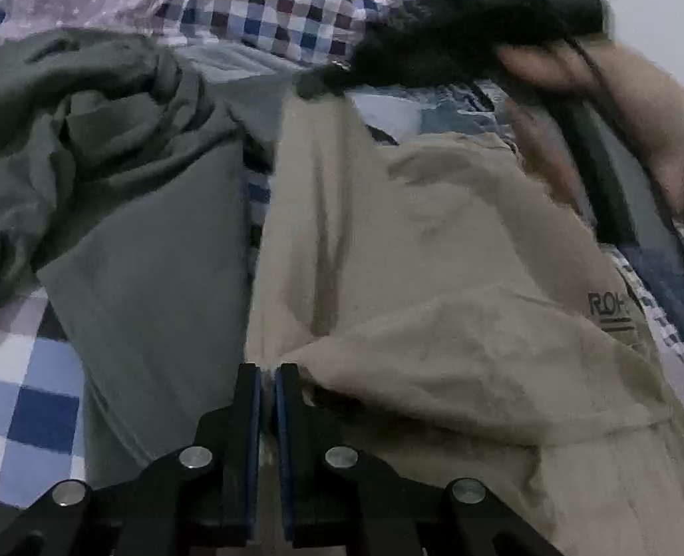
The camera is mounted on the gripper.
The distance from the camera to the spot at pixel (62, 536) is 46 mm.
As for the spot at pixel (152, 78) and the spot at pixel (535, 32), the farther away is the spot at pixel (152, 78).
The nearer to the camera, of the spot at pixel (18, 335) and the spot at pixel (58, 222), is the spot at pixel (18, 335).
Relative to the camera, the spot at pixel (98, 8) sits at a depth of 387 mm.
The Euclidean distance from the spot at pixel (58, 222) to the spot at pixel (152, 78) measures 125 mm.
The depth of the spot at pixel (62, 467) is 100 mm.
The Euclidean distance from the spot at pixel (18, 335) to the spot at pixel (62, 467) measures 61 mm.
